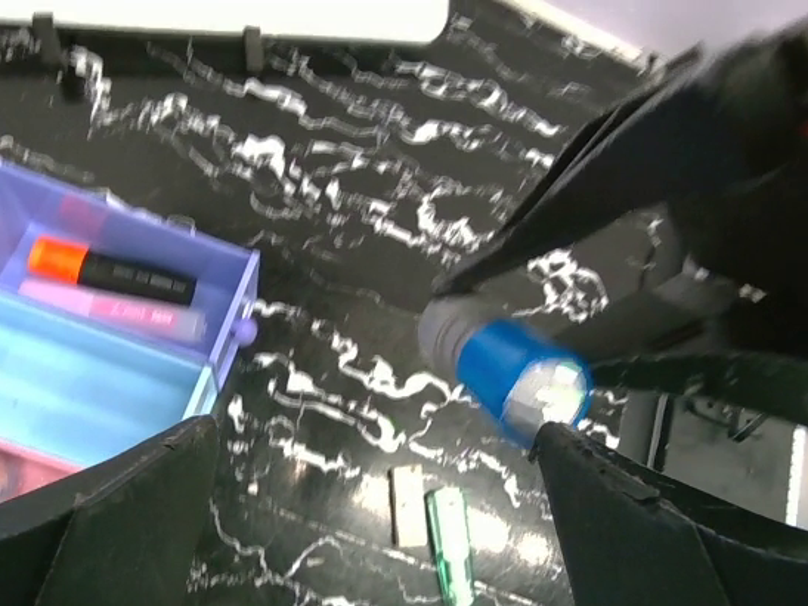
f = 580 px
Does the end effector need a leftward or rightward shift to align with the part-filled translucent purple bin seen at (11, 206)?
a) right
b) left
b) left
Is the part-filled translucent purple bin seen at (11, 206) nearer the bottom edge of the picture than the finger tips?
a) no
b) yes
a) no
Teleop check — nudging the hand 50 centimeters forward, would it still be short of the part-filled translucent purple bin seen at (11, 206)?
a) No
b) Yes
a) No
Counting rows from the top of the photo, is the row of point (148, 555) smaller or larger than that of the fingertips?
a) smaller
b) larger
b) larger
